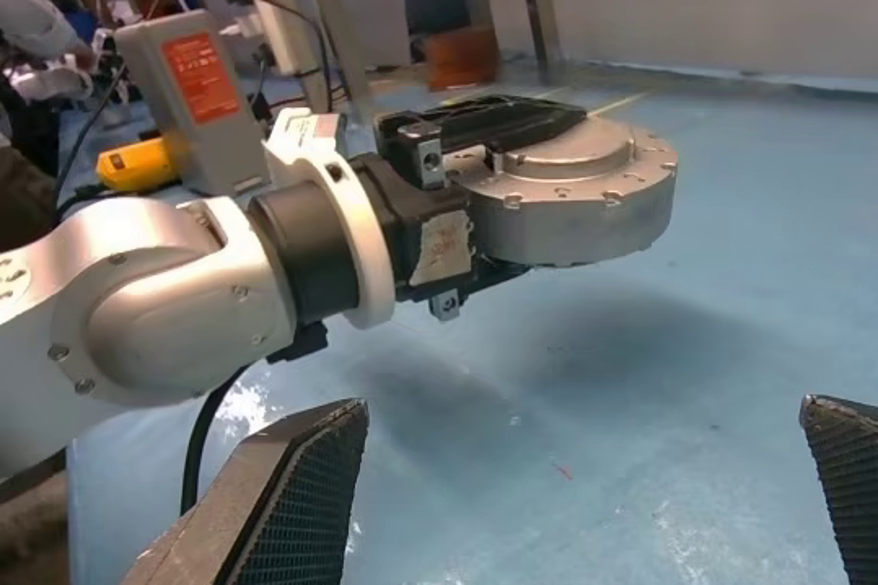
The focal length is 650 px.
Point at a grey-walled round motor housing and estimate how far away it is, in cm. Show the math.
Location: (583, 196)
Opposite edges: (473, 221), (676, 168)
Size in pixels = sqrt((676 - 473)^2 + (221 - 168)^2) = 210 px
Actual size ≈ 7.8 cm
Distance from the camera = focal length * actual size / size in pixels = 650 * 7.8 / 210 = 24.1 cm
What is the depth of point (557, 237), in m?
0.228
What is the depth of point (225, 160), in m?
0.643
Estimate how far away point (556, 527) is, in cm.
21.9
